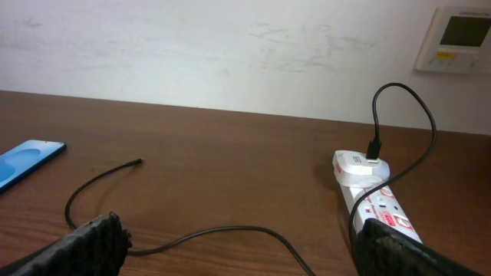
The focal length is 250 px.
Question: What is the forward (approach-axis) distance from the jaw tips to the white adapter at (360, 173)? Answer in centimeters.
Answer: 21.9 centimeters

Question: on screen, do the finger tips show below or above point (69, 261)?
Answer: above

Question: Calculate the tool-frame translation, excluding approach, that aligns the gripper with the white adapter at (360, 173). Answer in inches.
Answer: 6.3 inches to the right, then 4.6 inches down

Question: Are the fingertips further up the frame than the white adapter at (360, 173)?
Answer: no

